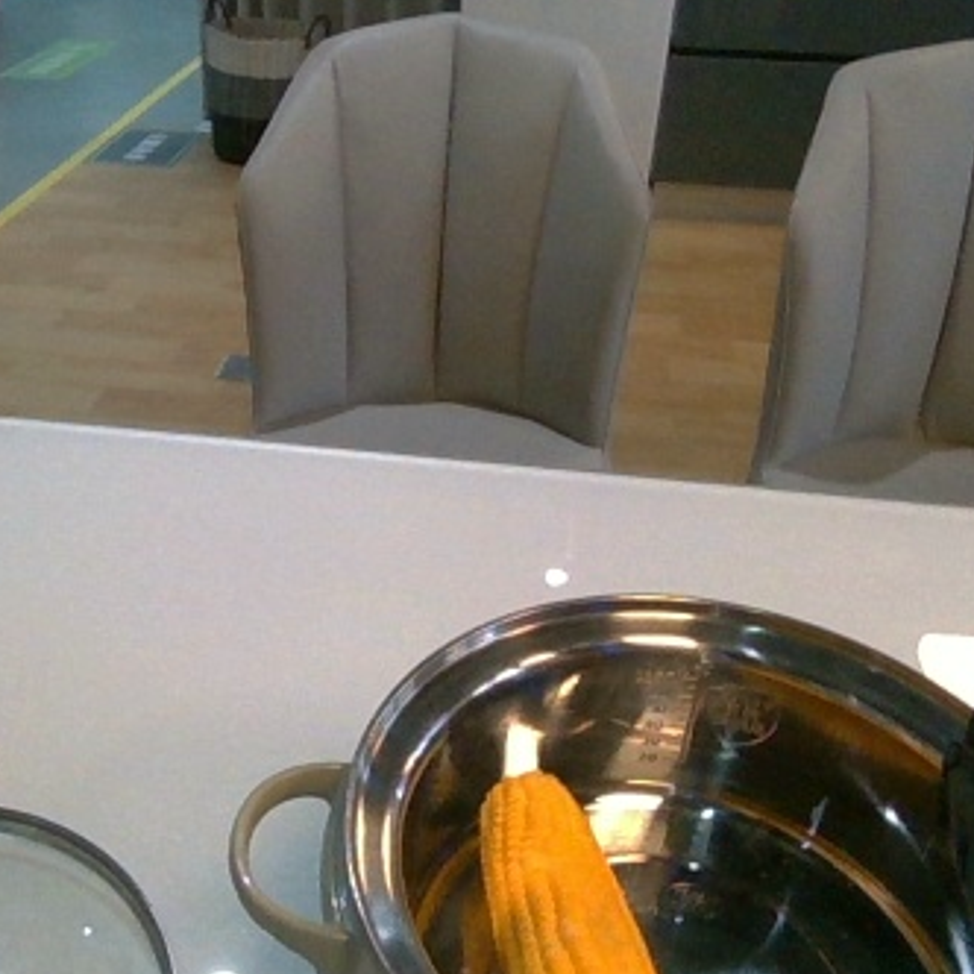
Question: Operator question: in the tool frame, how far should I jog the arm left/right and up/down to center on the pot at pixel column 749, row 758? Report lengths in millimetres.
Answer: right 143 millimetres, down 243 millimetres

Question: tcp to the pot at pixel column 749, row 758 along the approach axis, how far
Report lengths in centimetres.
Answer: around 25.8 centimetres

